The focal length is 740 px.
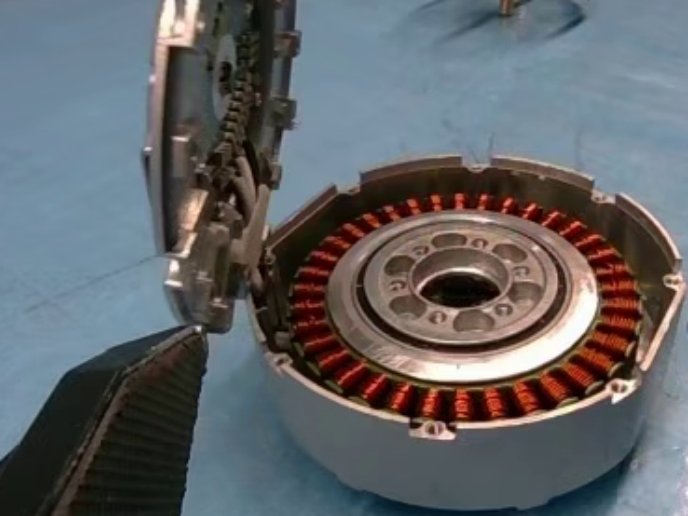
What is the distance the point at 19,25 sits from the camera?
1.266ft

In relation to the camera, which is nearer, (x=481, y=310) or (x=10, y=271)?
(x=481, y=310)

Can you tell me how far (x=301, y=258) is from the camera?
172mm

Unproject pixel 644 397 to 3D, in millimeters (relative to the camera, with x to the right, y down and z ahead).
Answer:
(55, 26, 133)

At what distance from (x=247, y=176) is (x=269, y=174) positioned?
0.042 feet

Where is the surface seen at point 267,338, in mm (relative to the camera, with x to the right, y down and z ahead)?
(-15, 15, 144)

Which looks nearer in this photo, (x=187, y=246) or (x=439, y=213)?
(x=187, y=246)

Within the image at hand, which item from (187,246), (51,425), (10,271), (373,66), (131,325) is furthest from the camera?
(373,66)

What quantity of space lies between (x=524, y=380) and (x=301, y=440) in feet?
0.145

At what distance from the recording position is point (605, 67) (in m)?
0.299

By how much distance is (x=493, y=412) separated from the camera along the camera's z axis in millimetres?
128

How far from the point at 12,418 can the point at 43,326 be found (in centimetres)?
3.1

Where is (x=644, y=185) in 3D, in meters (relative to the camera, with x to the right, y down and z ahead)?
(0.095, -0.023, 0.228)

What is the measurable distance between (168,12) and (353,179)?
0.149m

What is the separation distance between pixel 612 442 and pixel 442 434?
0.033m

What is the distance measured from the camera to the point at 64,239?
0.744ft

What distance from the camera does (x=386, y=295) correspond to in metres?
0.155

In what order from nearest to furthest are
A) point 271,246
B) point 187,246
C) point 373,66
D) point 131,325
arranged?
point 187,246 → point 271,246 → point 131,325 → point 373,66

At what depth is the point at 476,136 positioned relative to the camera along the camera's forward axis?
0.261 meters

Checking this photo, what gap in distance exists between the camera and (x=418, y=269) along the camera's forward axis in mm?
161

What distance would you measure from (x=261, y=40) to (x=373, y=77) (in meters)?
0.164

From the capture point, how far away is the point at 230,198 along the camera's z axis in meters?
0.139

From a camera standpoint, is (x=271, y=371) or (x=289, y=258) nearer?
(x=271, y=371)
